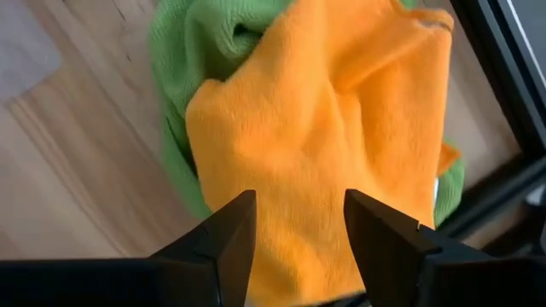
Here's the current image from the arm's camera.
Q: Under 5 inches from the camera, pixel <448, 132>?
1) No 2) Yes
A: 1
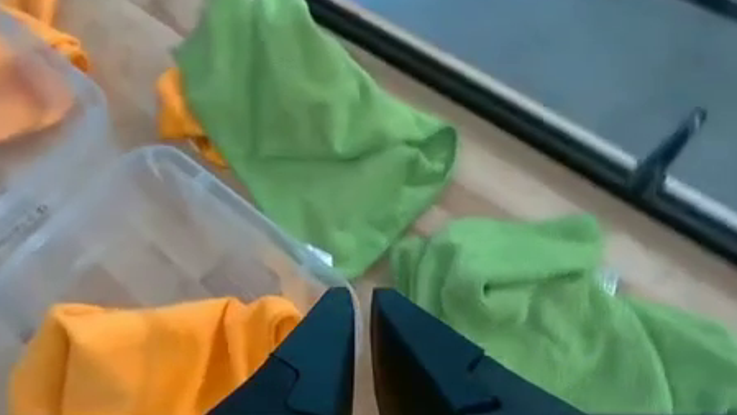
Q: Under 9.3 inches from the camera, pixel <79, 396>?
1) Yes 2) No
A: 2
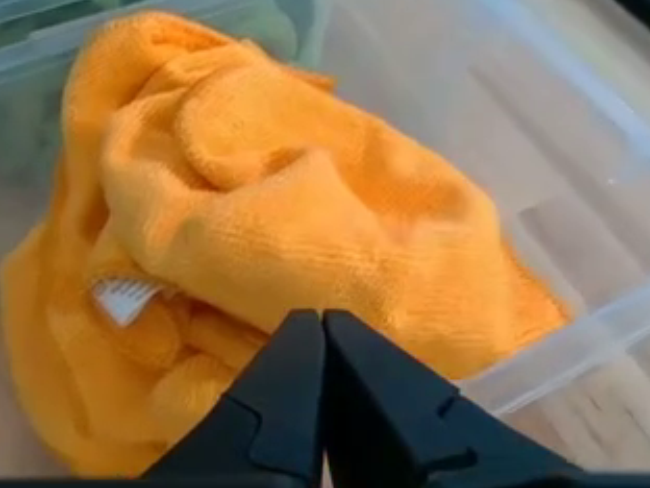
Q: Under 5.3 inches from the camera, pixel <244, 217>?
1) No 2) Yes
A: 1
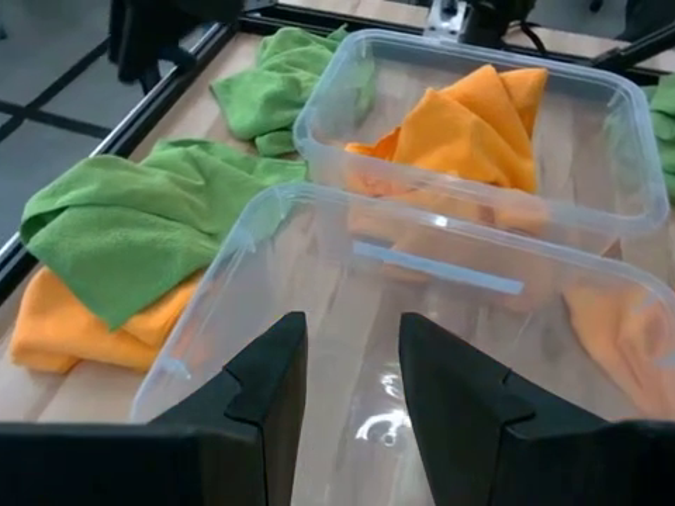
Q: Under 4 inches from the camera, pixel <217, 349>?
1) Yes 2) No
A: 2
